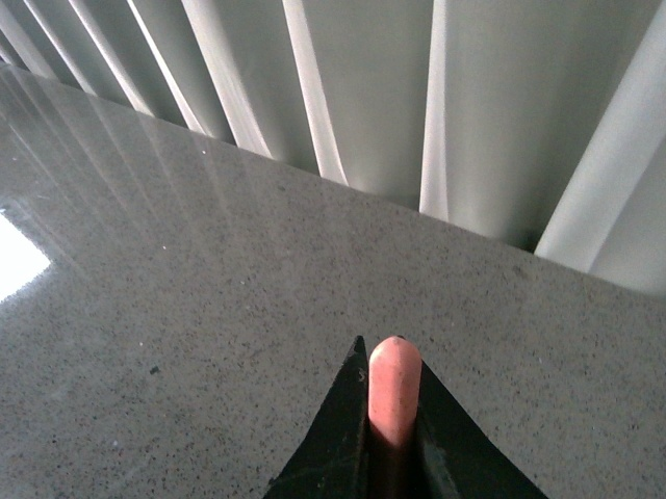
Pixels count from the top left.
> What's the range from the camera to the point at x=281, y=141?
51.9 cm.
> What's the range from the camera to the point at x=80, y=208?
54.6 cm.
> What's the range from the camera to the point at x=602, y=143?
27.3 cm.
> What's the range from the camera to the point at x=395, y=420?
7.2 cm.
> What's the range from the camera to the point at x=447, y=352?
32.0 cm.
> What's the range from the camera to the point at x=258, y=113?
49.6 cm.
